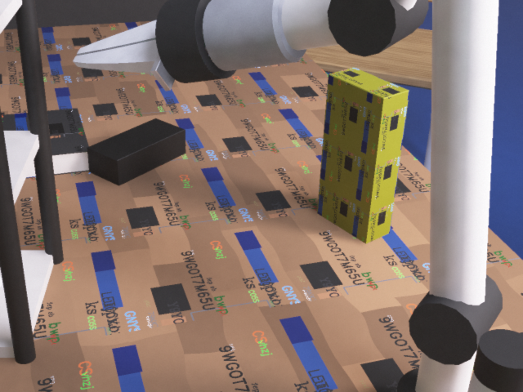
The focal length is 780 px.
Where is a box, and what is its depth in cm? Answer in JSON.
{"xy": [136, 151], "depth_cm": 99.5}
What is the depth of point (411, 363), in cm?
71.9
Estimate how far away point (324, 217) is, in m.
0.94
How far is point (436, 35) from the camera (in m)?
0.50
